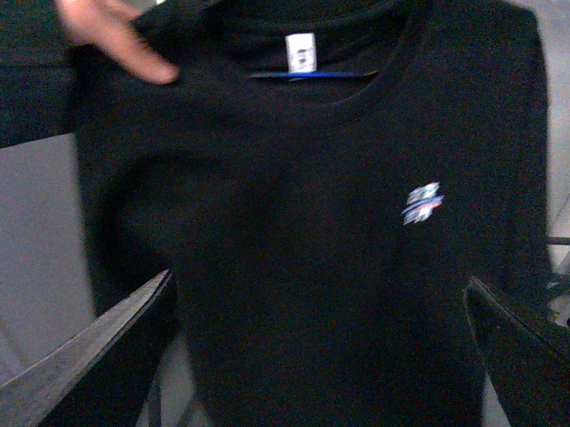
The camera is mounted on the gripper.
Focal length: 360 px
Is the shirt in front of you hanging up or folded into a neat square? The shirt is hanging up, not folded into a square.
Need depth of the surface at (158,57) from the camera. Measure in cm. 22.8
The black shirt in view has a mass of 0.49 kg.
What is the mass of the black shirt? 0.49 kg
What's the depth of the point @ (302,53) in this frame (cm)? 25.2
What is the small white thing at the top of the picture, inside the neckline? A clothing tag.
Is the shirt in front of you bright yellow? No, the shirt is black.
